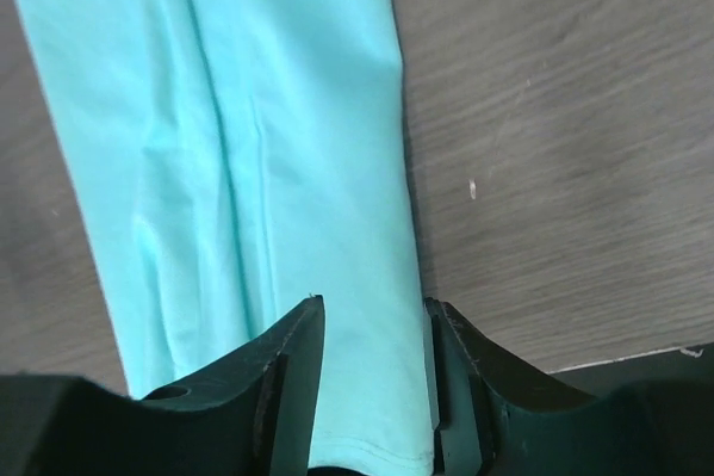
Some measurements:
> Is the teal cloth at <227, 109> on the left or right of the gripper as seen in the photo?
left
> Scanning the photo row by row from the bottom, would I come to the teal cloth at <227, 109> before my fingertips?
No.
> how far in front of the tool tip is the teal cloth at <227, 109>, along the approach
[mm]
Around 143 mm forward.
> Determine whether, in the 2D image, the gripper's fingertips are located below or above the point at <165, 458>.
In the 2D image, the gripper's fingertips are above the point at <165, 458>.
